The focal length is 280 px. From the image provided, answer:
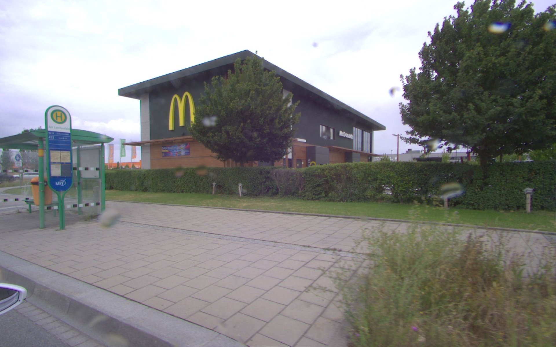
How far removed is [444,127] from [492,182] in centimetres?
235

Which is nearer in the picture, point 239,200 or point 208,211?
point 208,211

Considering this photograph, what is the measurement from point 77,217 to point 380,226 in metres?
8.84

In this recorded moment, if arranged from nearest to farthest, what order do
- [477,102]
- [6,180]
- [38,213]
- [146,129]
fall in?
[477,102], [38,213], [146,129], [6,180]

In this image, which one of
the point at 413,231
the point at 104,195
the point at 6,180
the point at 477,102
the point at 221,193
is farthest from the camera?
the point at 6,180

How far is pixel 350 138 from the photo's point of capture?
41.7m

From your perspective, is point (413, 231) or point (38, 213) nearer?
point (413, 231)

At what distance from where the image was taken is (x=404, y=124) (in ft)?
28.4

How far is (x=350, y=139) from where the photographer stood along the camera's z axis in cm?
4220

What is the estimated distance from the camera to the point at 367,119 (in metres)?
43.4

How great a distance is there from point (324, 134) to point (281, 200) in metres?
25.3

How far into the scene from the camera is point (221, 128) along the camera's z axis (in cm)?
1322

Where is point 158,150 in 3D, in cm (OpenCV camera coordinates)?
(-1147, -258, 2726)

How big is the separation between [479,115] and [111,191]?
19.7 m

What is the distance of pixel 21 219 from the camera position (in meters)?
8.61

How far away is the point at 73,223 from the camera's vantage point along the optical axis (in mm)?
7840

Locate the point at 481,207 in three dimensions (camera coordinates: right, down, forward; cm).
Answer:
(605, 83, 847)

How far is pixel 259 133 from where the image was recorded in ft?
42.7

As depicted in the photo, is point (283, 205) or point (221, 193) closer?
point (283, 205)

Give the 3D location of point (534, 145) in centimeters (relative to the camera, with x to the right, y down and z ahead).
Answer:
(708, -90, 787)

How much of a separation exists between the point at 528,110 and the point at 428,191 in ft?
13.7

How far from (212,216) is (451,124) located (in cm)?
694

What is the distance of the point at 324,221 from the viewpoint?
23.4ft
